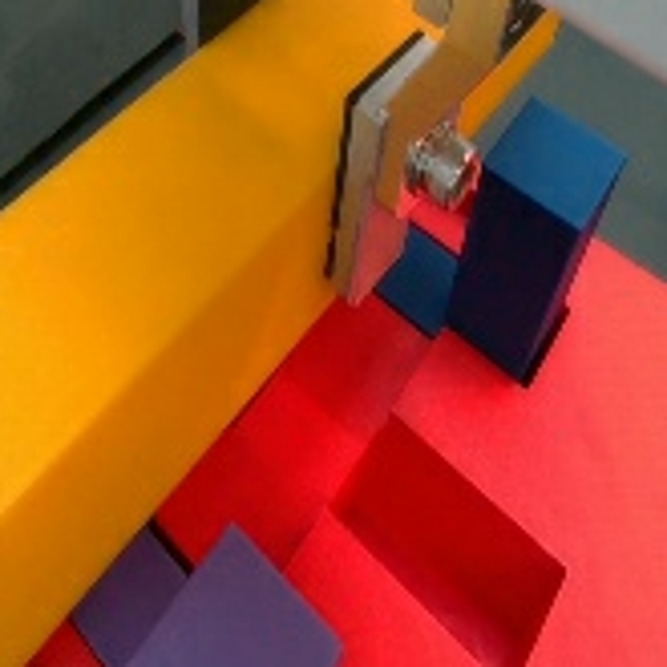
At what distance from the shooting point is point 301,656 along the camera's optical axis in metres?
0.120

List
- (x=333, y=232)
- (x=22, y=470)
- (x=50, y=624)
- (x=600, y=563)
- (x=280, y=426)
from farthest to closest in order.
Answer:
(x=280, y=426) > (x=600, y=563) > (x=333, y=232) > (x=50, y=624) > (x=22, y=470)

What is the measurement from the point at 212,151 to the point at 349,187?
0.026m

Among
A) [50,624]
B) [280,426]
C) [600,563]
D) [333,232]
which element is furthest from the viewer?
[280,426]

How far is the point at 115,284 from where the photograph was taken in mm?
99

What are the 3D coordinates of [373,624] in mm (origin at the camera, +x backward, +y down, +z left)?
(-180, 61, -11)

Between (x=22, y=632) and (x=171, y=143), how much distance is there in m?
0.069

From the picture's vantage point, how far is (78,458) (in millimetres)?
89

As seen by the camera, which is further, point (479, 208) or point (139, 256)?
point (479, 208)

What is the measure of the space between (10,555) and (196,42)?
0.271 ft

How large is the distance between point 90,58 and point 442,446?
259 mm

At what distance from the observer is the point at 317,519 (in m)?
0.203

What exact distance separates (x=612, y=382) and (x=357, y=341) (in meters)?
0.085

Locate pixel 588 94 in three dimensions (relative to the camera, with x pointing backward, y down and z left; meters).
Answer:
(-0.381, -0.103, -0.145)

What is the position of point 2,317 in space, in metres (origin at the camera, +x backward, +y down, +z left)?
(-0.093, -0.002, 0.052)

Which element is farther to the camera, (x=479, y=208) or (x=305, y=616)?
(x=479, y=208)

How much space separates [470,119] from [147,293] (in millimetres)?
103

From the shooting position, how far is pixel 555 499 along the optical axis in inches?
7.95

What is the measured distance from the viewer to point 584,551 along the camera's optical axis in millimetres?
195

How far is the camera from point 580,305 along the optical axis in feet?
0.777

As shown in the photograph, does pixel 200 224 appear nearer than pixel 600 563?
Yes

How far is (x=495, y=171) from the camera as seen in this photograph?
0.607ft

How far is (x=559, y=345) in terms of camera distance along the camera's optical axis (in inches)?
8.98
